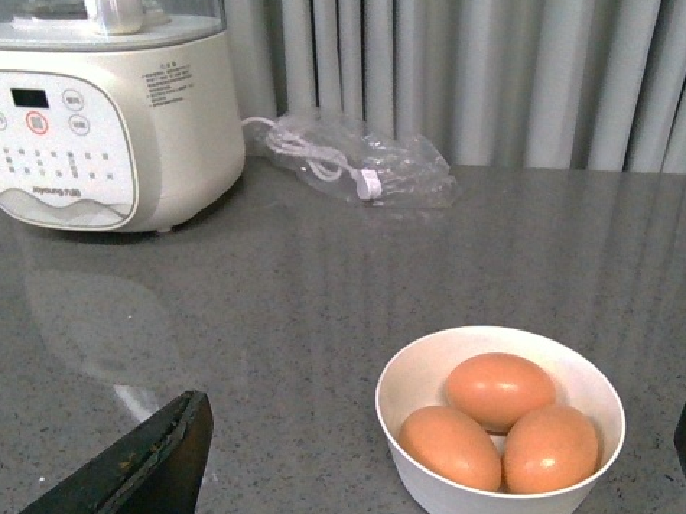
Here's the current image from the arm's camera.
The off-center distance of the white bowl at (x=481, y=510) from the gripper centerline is 3.2 centimetres right.
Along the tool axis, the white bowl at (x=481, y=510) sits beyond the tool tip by 8.8 centimetres.
